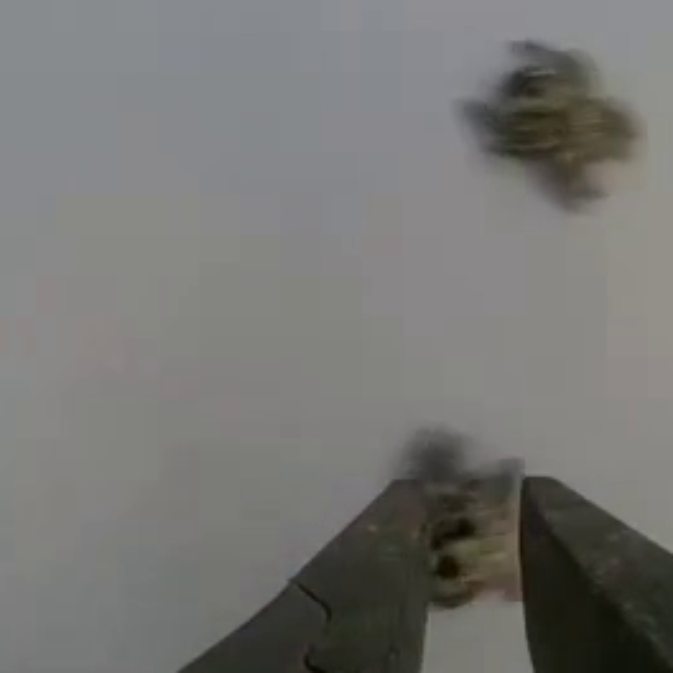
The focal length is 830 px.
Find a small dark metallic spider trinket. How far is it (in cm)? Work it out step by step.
Pixel: (557, 126)
Edge pixels: (503, 77), (610, 159)
Span in the image = √((610 − 503)² + (159 − 77)²) = 135 px
Actual span ≈ 2.5 cm
Depth = focal length × actual span ÷ span in the image = 830 × 2.5 ÷ 135 = 15.4 cm
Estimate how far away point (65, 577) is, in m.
0.122
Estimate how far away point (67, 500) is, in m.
0.124
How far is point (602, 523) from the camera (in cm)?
8.8
